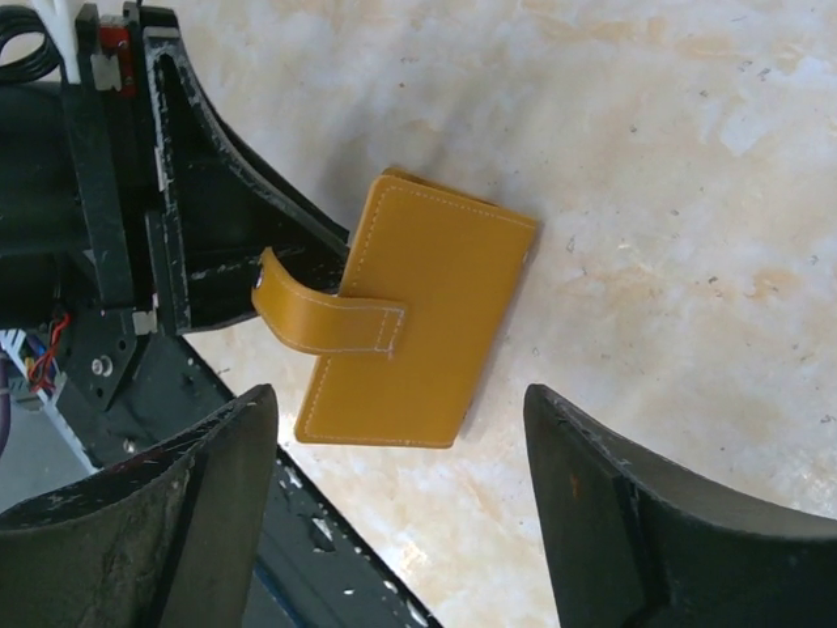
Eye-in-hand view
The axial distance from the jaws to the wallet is 5 cm.
